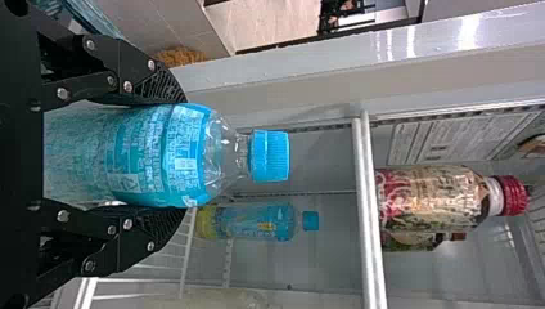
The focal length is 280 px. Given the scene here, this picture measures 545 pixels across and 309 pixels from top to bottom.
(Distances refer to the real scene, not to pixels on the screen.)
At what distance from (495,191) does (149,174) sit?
0.283 m

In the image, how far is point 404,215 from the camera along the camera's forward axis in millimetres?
255

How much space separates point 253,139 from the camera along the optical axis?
169mm

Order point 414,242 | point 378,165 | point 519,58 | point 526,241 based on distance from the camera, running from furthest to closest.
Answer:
point 526,241 → point 378,165 → point 414,242 → point 519,58

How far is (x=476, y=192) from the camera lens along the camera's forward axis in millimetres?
241

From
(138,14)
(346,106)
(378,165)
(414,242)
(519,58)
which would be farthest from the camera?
(138,14)

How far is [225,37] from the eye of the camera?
1.193 metres

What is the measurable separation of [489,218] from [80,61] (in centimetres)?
64.0

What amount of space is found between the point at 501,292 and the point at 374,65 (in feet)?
1.605

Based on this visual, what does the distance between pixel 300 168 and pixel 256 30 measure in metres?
1.303

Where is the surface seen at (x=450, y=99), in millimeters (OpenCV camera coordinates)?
(172, -53, 274)

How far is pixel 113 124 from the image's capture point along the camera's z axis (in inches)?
5.89

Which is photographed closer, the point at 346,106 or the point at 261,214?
the point at 346,106

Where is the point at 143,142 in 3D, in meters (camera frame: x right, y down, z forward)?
(-0.068, -0.006, 0.142)

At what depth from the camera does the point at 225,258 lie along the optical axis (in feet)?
1.922

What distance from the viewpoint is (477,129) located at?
322 mm

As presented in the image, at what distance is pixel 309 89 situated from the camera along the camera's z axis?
0.271 metres

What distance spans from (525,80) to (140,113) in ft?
1.019

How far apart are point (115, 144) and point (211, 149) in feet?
0.160

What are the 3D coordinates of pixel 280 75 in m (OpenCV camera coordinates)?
(0.004, -0.074, 0.264)

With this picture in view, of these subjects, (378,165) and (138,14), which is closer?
(378,165)

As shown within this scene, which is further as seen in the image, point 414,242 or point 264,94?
point 414,242

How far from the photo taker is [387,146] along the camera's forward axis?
0.372m
